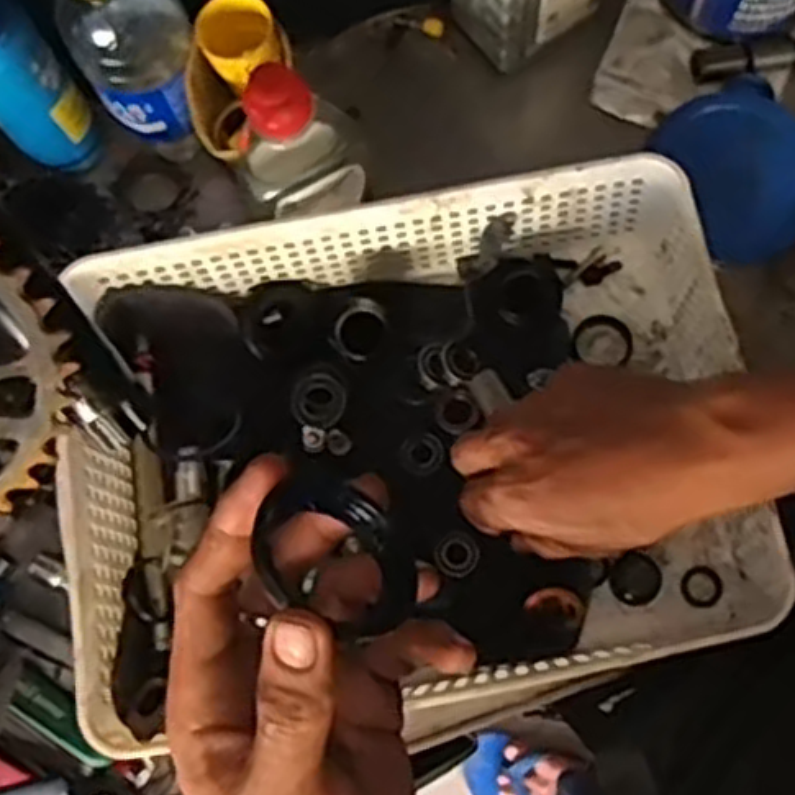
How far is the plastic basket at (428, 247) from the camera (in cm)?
53.5
